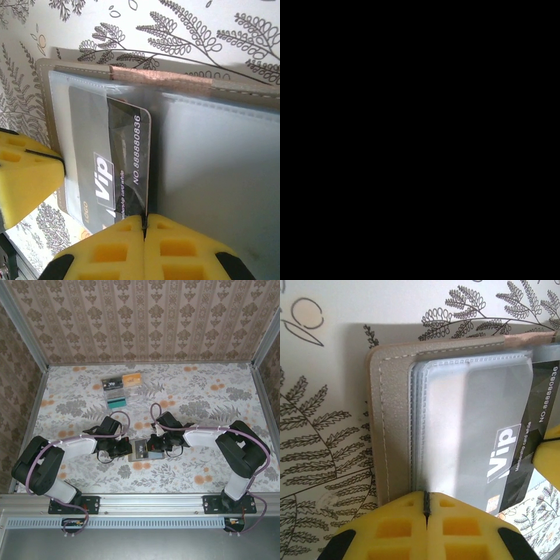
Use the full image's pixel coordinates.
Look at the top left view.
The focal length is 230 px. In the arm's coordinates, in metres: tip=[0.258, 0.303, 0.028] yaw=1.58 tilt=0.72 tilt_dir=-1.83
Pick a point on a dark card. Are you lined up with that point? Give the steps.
Dark card: pixel (110, 169)
Spot straight below the gripper: (153, 219)
Error right in the image ≈ -0.019 m
Error up in the image ≈ 0.020 m
Image right, in the arm's axes = (cos(yaw), sin(yaw)) = (cos(1.58), sin(1.58)) = (-0.009, 1.000)
Image up, in the arm's axes = (-sin(yaw), cos(yaw)) = (-1.000, -0.009)
Move = error right * image right + error up * image up = -0.019 * (-0.009, 1.000) + 0.020 * (-1.000, -0.009) = (-0.020, -0.019) m
Target = tip + move = (0.258, 0.303) + (-0.020, -0.019) = (0.238, 0.284) m
Distance to move = sqrt((-0.020)^2 + (-0.019)^2) = 0.028 m
Lined up (within 0.02 m)? 0.028 >= 0.02, so no
